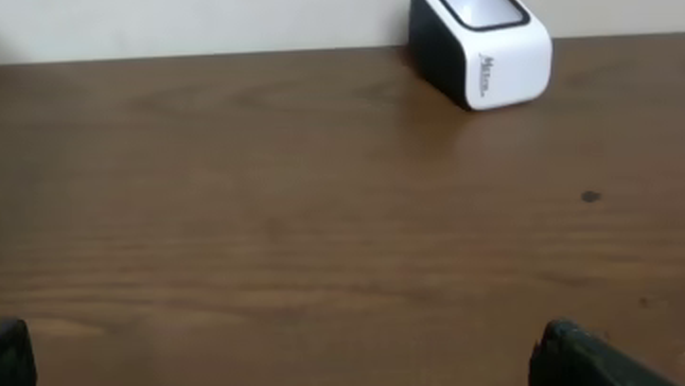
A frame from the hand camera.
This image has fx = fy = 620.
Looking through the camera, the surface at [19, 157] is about 43.0 cm away.
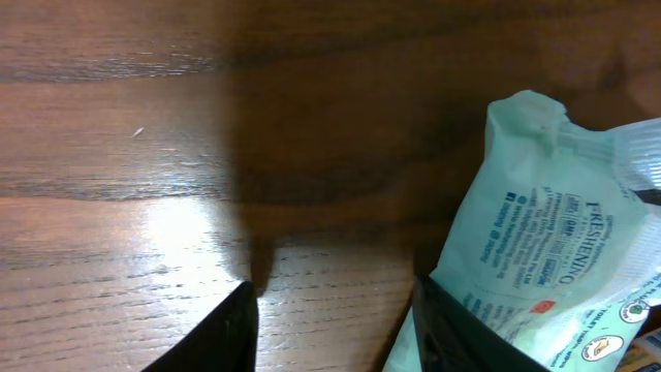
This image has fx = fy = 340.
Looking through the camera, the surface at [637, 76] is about 9.2 cm away.
